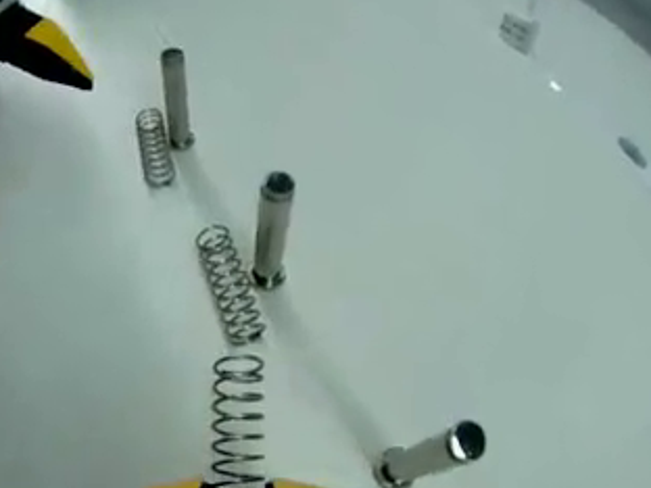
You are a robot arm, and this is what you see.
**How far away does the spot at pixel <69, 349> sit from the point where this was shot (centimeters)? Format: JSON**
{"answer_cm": 15.2}

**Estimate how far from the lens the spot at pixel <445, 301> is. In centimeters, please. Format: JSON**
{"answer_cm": 20.3}

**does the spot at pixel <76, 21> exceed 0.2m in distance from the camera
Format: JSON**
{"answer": true}

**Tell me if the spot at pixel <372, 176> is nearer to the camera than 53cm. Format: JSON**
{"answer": true}

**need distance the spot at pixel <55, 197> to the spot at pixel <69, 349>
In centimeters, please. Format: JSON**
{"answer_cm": 8.9}

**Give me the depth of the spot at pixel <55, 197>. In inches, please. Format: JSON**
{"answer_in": 7.7}

